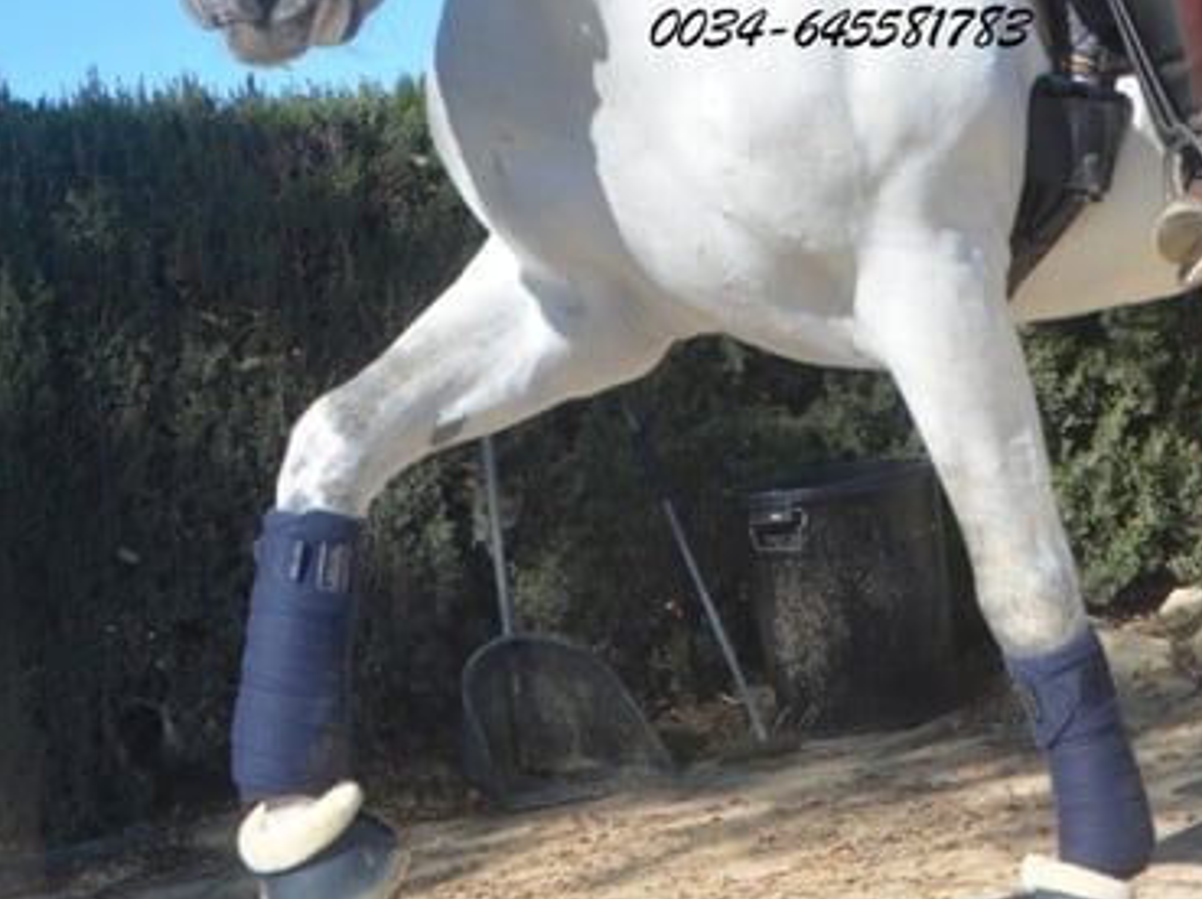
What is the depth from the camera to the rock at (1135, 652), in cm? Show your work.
Opposite edges: (1105, 654), (1175, 654)
Actual size across the view ≈ 21.9 cm
Apparent size = 1175 - 1105 = 70 px
Focal length ≈ 2100 px
Depth = focal length * actual size / apparent size = 2100 * 21.9 / 70 = 657.0 cm
